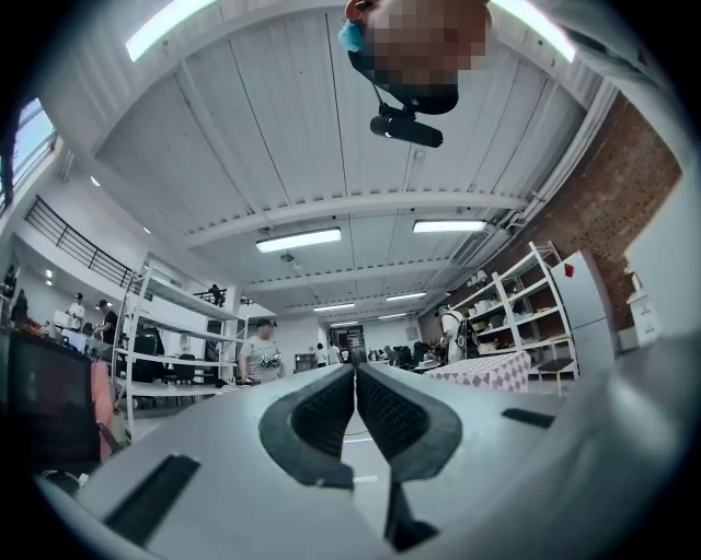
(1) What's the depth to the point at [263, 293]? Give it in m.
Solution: Approx. 4.139 m
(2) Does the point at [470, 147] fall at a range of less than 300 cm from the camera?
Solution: Yes
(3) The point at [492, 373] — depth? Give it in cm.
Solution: Approx. 82.4 cm
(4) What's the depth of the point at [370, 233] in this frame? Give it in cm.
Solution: Approx. 269.6 cm
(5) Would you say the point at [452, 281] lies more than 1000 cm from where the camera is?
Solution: No
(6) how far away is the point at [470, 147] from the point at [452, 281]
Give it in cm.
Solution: Approx. 412.4 cm
